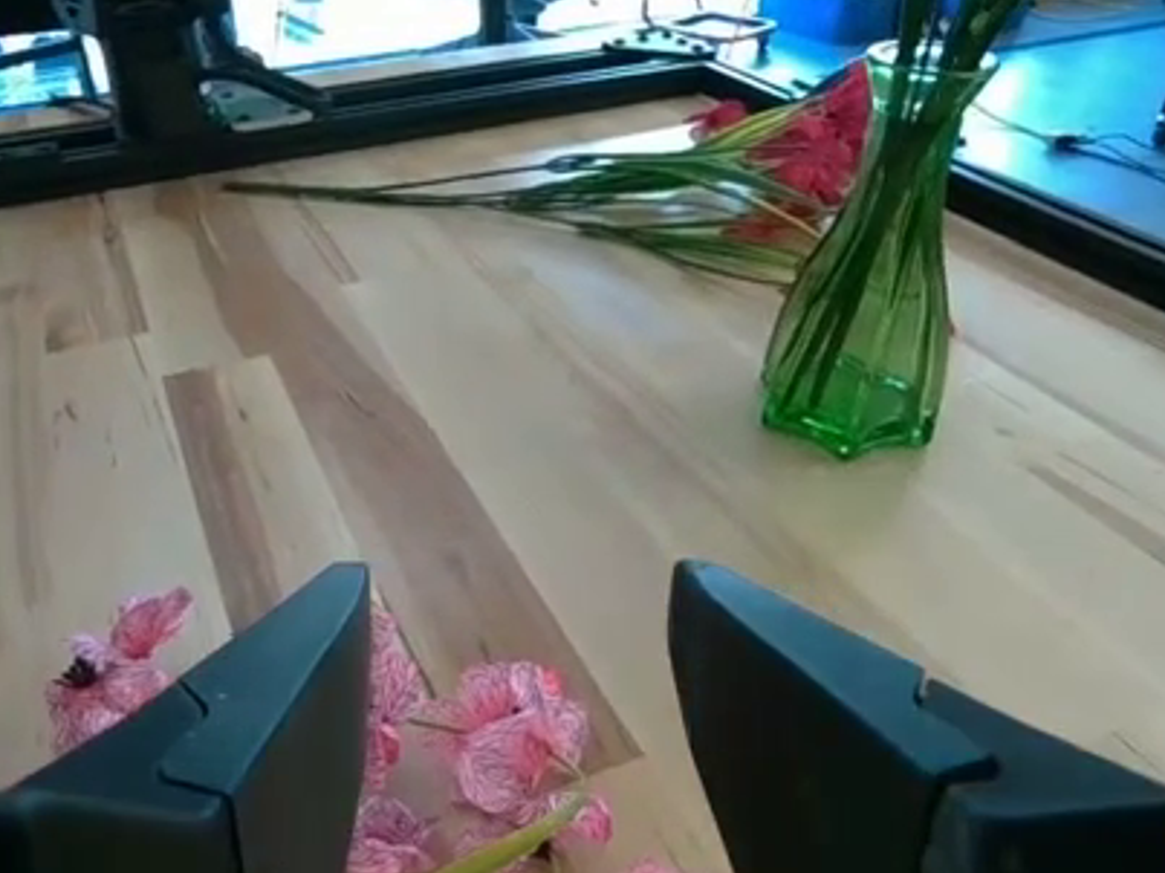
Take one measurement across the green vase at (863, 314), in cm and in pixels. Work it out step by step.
Physical size ≈ 12.6 cm
Edges: (841, 458), (902, 66)
Apparent size = √((902 − 841)² + (458 − 66)²) = 397 px
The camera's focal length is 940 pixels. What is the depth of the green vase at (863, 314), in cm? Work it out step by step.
Distance = focal length × physical size / apparent size = 940 × 12.6 / 397 = 29.8 cm
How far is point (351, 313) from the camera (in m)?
0.420
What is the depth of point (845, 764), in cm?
6.9
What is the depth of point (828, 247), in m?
0.307
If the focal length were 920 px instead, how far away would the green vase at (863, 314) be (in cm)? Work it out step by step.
Distance = focal length × physical size / apparent size = 920 × 12.6 / 397 = 29.2 cm
